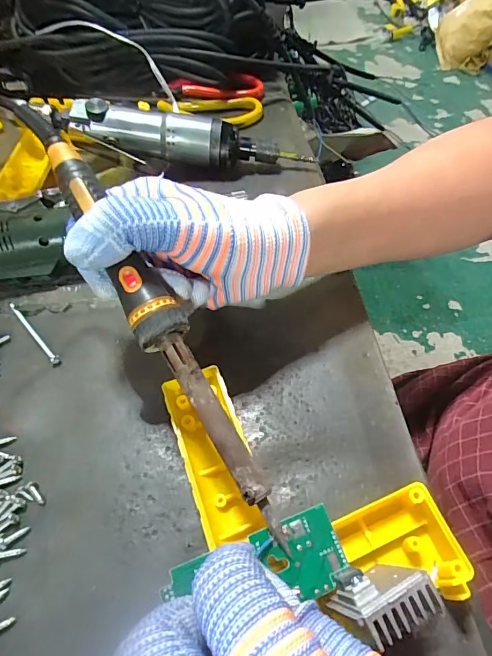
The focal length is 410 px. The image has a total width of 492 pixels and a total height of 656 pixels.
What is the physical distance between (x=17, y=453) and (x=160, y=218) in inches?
6.11

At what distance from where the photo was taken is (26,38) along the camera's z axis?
0.447 m

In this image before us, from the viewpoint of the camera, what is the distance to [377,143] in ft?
4.312

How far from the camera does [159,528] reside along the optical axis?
8.29 inches

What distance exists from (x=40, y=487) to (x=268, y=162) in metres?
0.320

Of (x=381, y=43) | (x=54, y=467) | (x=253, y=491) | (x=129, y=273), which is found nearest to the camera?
(x=253, y=491)

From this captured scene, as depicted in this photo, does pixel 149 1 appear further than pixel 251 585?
Yes

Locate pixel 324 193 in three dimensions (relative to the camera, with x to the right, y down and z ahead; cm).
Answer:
(4.9, -8.1, 24.7)

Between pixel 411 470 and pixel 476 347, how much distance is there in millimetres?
1123

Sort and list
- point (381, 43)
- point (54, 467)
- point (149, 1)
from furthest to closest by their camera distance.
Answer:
point (381, 43), point (149, 1), point (54, 467)

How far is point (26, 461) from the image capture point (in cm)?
23.5

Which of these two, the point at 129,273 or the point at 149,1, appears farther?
the point at 149,1

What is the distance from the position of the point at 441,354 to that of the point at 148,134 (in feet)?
3.473

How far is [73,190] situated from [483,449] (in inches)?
12.26

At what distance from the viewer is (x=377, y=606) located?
0.140 m

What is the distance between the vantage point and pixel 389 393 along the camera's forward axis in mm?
248

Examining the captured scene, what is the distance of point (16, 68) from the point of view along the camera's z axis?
466 mm

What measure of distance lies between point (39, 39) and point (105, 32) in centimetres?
7.1

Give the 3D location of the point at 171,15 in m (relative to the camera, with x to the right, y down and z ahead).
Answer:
(-0.077, -0.334, 0.458)

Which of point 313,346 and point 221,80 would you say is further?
point 221,80

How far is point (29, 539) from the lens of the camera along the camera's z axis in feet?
0.690

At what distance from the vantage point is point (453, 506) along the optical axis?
0.293 m

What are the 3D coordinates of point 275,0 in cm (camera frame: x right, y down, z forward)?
(3.8, -39.2, 50.2)
